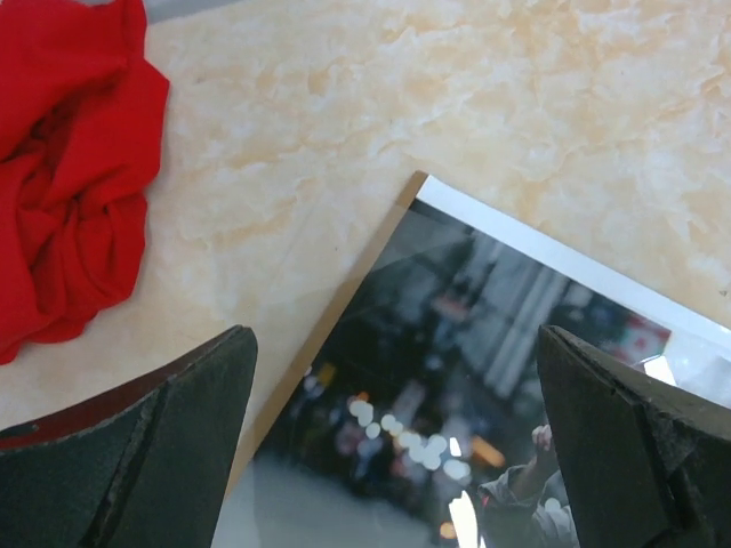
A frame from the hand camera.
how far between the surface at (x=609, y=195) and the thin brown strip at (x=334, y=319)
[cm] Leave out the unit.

18.5

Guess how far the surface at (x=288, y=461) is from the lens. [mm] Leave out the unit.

269

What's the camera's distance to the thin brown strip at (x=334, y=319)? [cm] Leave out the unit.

29.1

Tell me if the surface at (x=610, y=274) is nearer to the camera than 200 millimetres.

no

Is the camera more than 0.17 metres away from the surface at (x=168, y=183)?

yes

